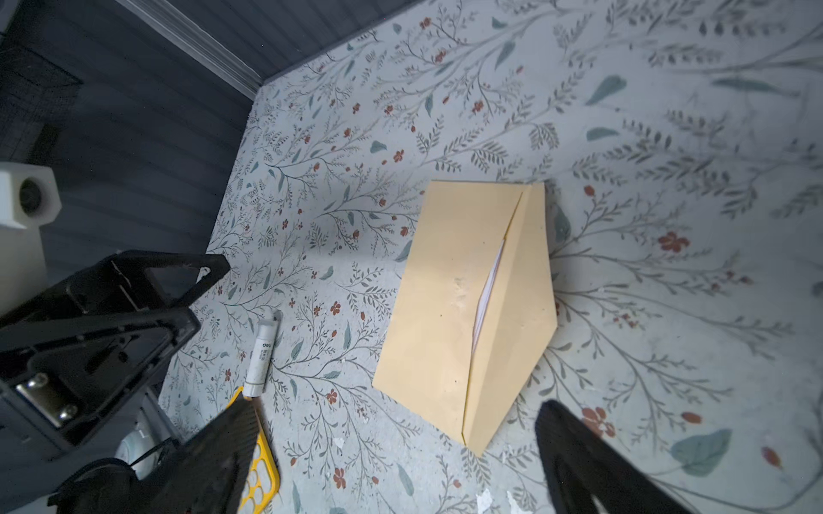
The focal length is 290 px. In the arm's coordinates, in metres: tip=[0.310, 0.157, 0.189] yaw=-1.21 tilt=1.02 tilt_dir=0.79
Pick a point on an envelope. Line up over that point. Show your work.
Envelope: pixel (467, 311)
Spot straight below the gripper: (516, 397)
Offset right in the image ≈ -0.032 m
Offset up in the image ≈ 0.066 m
Image right, in the arm's axes = (cos(yaw), sin(yaw)) = (cos(-1.21), sin(-1.21)) = (0.353, -0.936)
Image up, in the arm's axes = (-sin(yaw), cos(yaw)) = (0.936, 0.353)
Move = offset right · image right + offset up · image up = -0.032 · (0.353, -0.936) + 0.066 · (0.936, 0.353) = (0.050, 0.053) m
Goal = tip + move = (0.310, 0.157) + (0.050, 0.053) = (0.360, 0.210) m
Length of the move = √(0.050² + 0.053²) = 0.073 m
Lined up before moving (within 0.02 m)? 0.073 ≥ 0.02, so no
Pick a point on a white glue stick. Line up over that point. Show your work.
White glue stick: pixel (262, 353)
Spot straight below the gripper: (516, 397)
Offset right in the image ≈ -0.330 m
Offset up in the image ≈ 0.049 m
Image right, in the arm's axes = (cos(yaw), sin(yaw)) = (cos(-1.21), sin(-1.21)) = (0.353, -0.936)
Image up, in the arm's axes = (-sin(yaw), cos(yaw)) = (0.936, 0.353)
Move = offset right · image right + offset up · image up = -0.330 · (0.353, -0.936) + 0.049 · (0.936, 0.353) = (-0.071, 0.326) m
Goal = tip + move = (0.310, 0.157) + (-0.071, 0.326) = (0.239, 0.483) m
Length of the move = √((-0.071)² + 0.326²) = 0.334 m
Lined up before moving (within 0.02 m)? 0.334 ≥ 0.02, so no
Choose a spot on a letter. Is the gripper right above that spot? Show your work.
Letter: pixel (487, 290)
Spot straight below the gripper: (516, 397)
Offset right in the image ≈ -0.011 m
Offset up in the image ≈ 0.082 m
Image right, in the arm's axes = (cos(yaw), sin(yaw)) = (cos(-1.21), sin(-1.21)) = (0.353, -0.936)
Image up, in the arm's axes = (-sin(yaw), cos(yaw)) = (0.936, 0.353)
Move = offset right · image right + offset up · image up = -0.011 · (0.353, -0.936) + 0.082 · (0.936, 0.353) = (0.073, 0.039) m
Goal = tip + move = (0.310, 0.157) + (0.073, 0.039) = (0.383, 0.196) m
Length of the move = √(0.073² + 0.039²) = 0.083 m
Lined up (within 0.02 m)? 0.083 ≥ 0.02, so no
